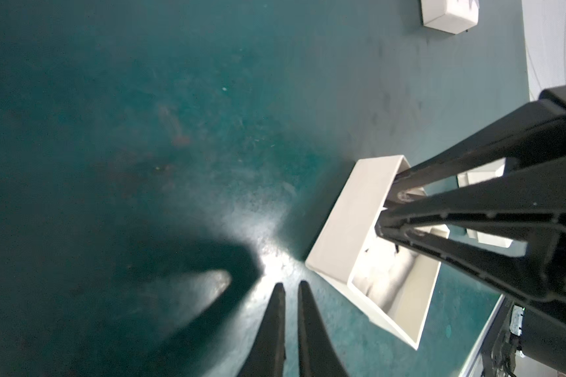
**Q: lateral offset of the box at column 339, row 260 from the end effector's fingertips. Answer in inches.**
0.9 in to the right.

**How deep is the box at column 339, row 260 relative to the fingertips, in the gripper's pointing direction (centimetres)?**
1.7 cm.

